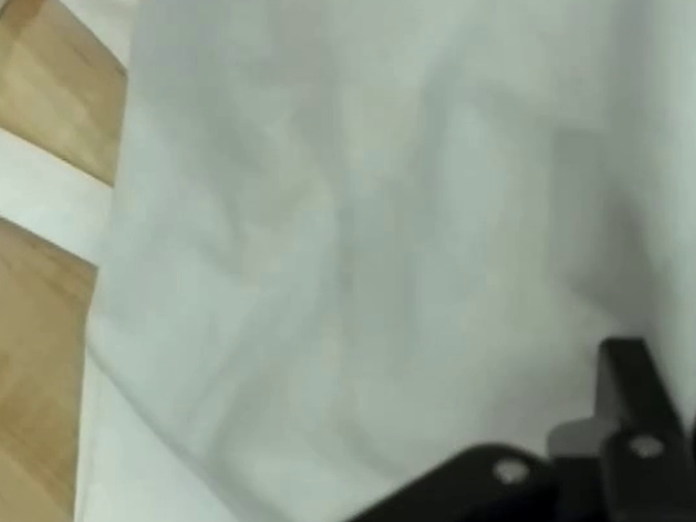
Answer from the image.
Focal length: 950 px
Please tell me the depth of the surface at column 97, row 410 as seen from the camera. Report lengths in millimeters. Depth: 315 mm.
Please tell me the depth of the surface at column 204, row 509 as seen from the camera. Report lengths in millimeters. Depth: 307 mm.
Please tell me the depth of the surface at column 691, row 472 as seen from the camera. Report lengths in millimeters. Depth: 115 mm.
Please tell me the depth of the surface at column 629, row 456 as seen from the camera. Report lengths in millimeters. Depth: 119 mm.
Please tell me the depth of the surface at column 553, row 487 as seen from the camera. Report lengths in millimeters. Depth: 116 mm.
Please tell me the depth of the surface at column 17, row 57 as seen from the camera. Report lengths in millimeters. Depth: 317 mm.
